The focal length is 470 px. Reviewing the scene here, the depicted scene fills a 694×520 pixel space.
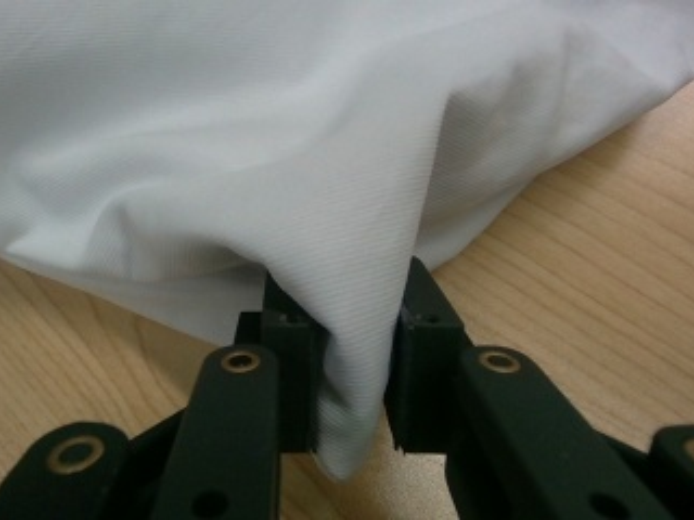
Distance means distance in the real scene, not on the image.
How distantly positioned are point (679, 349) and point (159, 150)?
0.439 feet

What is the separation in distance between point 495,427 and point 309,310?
3.3cm

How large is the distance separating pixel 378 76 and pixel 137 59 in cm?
5.3

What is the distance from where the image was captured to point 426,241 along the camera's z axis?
0.362ft

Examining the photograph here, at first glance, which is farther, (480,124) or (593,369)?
(593,369)

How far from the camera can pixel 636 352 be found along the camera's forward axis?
12.4 centimetres

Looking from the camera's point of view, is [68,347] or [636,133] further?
[636,133]

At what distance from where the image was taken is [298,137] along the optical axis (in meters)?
0.10

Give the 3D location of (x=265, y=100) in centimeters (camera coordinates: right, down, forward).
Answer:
(-1.9, -3.7, 10.9)

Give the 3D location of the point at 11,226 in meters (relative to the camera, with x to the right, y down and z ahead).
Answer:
(-0.072, -0.007, 0.094)

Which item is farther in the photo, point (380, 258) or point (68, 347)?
point (68, 347)

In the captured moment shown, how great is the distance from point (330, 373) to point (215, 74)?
74 millimetres

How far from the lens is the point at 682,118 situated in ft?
0.56

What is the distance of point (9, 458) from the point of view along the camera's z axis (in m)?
0.09

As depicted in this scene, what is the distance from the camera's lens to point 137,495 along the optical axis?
0.186 feet

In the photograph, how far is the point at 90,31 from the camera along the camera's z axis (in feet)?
0.31

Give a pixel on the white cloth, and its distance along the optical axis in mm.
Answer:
(352,358), 76 mm

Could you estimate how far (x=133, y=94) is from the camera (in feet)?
0.34
